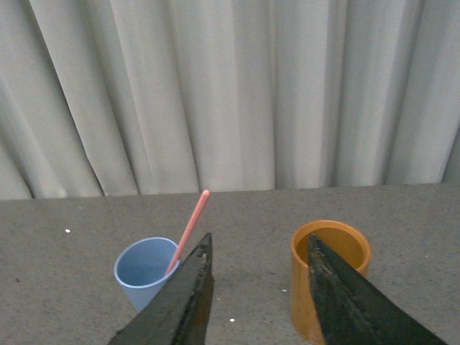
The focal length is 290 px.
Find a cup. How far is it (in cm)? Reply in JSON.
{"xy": [141, 265], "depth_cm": 37.8}
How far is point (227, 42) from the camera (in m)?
0.480
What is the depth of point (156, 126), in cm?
56.1
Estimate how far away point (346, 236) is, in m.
0.328
